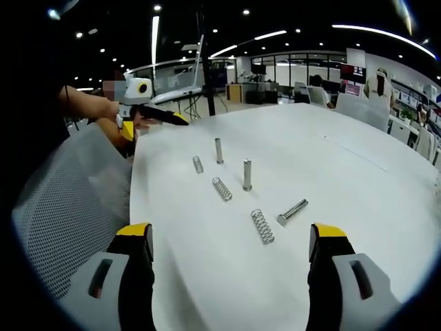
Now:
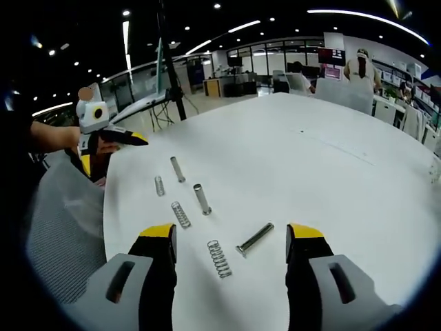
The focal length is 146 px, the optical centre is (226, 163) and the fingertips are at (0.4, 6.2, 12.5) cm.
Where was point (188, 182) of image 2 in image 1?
[227, 163]
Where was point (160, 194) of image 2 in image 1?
[199, 171]
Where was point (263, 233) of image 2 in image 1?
[300, 206]
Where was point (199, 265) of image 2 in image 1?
[242, 233]
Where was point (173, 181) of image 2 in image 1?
[212, 162]
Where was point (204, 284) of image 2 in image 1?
[248, 250]
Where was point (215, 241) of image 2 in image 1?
[258, 210]
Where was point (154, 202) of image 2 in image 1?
[191, 178]
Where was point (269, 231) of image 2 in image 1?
[305, 206]
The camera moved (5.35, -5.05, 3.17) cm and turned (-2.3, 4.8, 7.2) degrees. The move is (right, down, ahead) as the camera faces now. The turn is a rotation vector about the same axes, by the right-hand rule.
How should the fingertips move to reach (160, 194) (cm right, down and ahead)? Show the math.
Same point in image 1: (199, 171)
Lens distortion: too large to triangulate
Depth by eye ≈ 27.9 cm
Right of the camera ≈ -13.7 cm
Down from the camera ≈ 6.5 cm
From the fingertips = (right, down, depth) - fingertips = (-13.7, 6.5, 27.9) - (0.4, 6.2, 12.5) = (-14.1, 0.3, 15.4) cm
Would closing now pinch that exact spot? no
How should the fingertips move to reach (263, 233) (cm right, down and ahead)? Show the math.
Same point in image 1: (300, 206)
Lens distortion: significant, but it mostly cancels in the depth
Without the rotation = (300, 206) rotated by (2.3, -4.8, -7.2) degrees = (289, 190)
Parallax in y = 190 - 233 = -43 px
Pixels from centre = 190 - 163 = 27 px
Depth = (focal length × move down - pixels from centre × move ahead) / parallax = (146 × (-5.05) - 27 × 3.17) / (-43) = (-737.3 - 85.59) / (-43) = -822.89 / (-43) = 19.1 cm
Right of the camera ≈ 5.4 cm
Down from the camera ≈ 10.2 cm
From the fingertips = (right, down, depth) - fingertips = (5.4, 10.2, 19.1) - (0.4, 6.2, 12.5) = (5.0, 4.0, 6.6) cm
Would closing now pinch that exact spot? no
